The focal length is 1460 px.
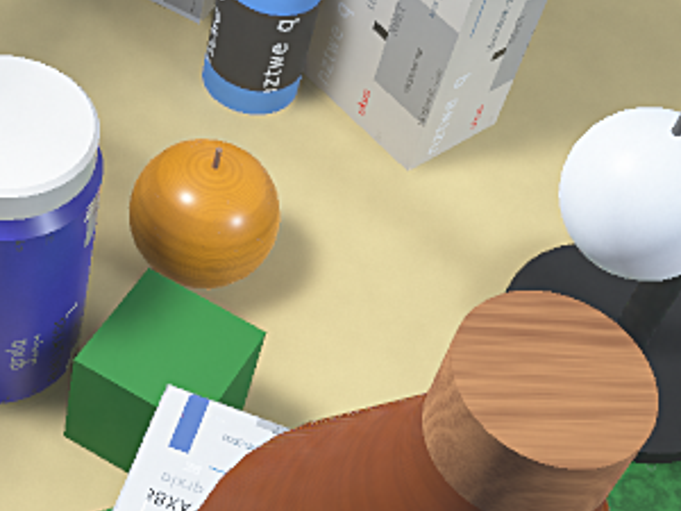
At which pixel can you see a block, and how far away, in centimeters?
[153, 357], 51.0 centimeters

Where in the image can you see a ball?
(648,194)

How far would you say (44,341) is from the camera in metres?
0.518

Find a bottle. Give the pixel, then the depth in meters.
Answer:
[268, 3], 0.617 meters

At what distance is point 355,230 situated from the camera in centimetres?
63.7

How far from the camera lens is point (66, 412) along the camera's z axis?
52.8 centimetres

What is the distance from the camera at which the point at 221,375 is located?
1.678ft

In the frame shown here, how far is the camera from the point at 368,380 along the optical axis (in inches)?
23.14

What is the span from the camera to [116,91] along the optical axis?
65.9 centimetres
